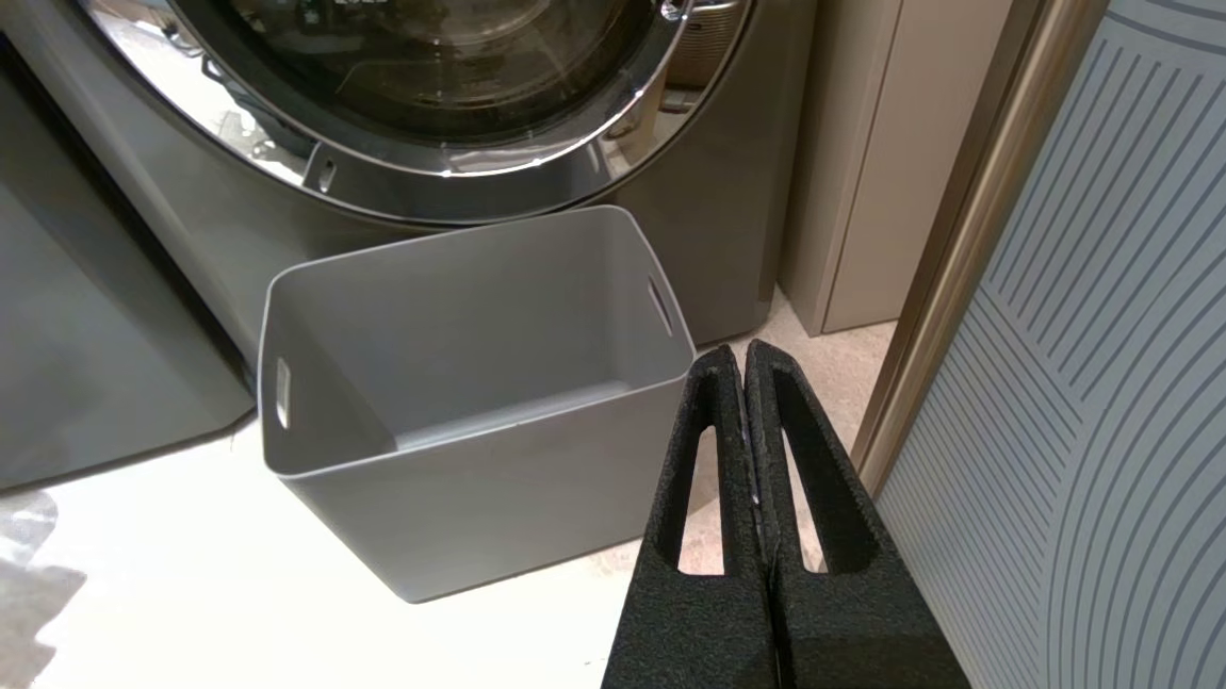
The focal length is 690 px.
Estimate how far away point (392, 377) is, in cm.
79.7
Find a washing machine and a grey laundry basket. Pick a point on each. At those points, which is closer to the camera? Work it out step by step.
Washing machine: at (310, 129), depth ≈ 57.6 cm
Grey laundry basket: at (480, 353), depth ≈ 81.3 cm
Comparison: 57.6 < 81.3
Answer: washing machine
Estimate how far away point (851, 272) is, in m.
0.89
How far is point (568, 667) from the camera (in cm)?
71.1
